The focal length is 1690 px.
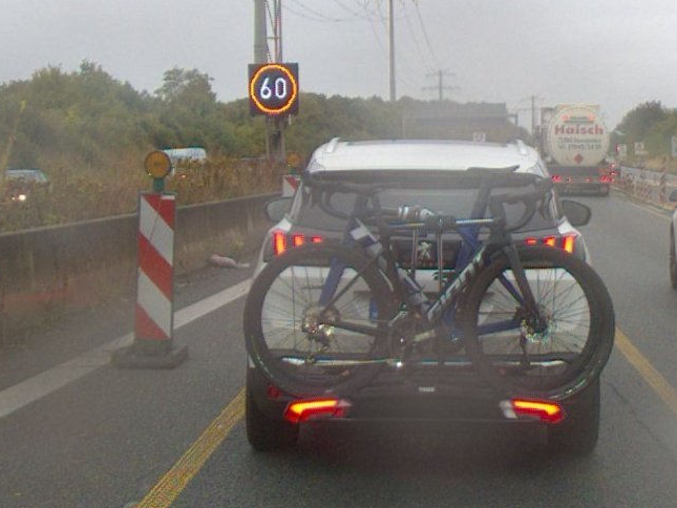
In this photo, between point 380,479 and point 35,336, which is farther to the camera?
point 35,336

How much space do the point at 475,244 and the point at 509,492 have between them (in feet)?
3.55

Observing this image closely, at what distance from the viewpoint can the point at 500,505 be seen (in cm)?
742

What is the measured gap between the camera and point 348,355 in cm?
783

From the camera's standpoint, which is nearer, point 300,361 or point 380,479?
point 380,479

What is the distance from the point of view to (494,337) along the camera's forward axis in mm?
7989

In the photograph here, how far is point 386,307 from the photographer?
8115mm

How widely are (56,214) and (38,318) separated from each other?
2550 mm

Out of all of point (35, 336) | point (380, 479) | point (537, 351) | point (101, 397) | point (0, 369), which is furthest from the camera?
point (35, 336)

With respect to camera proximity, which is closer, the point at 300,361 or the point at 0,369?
the point at 300,361

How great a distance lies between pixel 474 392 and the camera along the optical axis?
737 centimetres

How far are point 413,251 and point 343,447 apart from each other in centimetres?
105

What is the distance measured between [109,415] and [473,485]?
3259 mm

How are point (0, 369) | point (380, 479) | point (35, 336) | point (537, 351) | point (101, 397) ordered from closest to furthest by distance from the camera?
point (380, 479)
point (537, 351)
point (101, 397)
point (0, 369)
point (35, 336)

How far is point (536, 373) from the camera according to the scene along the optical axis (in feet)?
25.2

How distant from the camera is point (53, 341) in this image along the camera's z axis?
45.9ft

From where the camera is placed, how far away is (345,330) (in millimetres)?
7570

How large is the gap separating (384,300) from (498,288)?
0.58 meters

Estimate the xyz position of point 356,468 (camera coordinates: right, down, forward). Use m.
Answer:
(0.09, 0.93, 7.78)

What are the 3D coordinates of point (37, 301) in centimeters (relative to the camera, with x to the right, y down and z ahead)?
(-257, 38, 1482)

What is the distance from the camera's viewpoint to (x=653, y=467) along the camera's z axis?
842cm

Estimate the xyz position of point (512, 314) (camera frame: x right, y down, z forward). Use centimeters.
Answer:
(82, 27, 798)

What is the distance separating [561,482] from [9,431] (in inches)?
132
